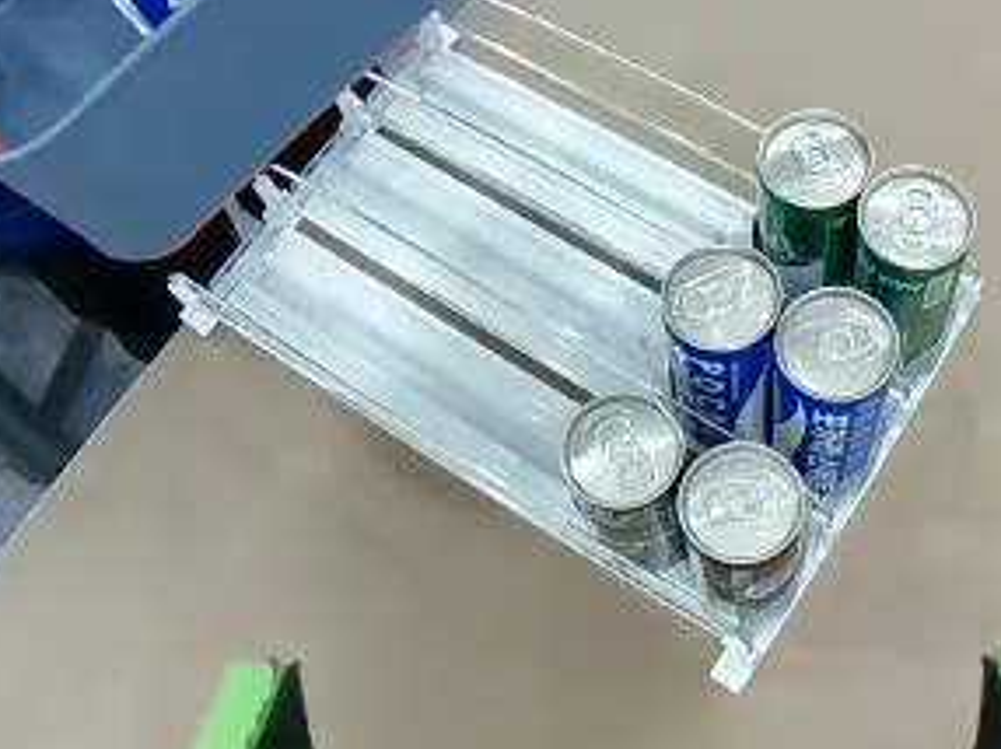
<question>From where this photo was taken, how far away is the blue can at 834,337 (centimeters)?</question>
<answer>I'd estimate 51.5cm.</answer>
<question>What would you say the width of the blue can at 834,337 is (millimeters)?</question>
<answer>Approximately 46mm.</answer>
